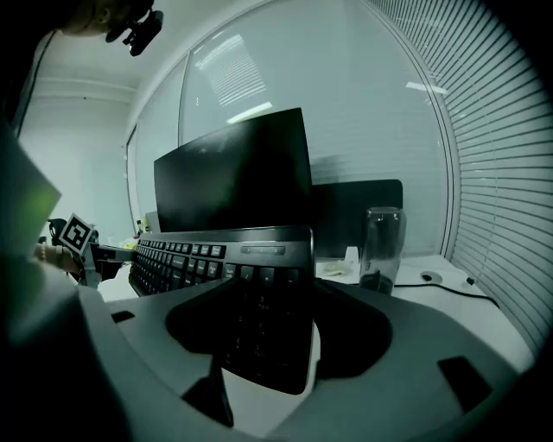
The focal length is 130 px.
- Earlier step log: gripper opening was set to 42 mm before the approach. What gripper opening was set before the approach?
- 42 mm
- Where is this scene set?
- It's at a white desk in an office-like room with glass panels and window blinds.
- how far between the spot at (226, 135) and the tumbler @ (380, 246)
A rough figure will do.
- 18 inches.
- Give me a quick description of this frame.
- A wrist camera view shows a black keyboard between dark gripper fingers, with a black monitor and a clear glass behind it.
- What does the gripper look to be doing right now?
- Handling a keyboard
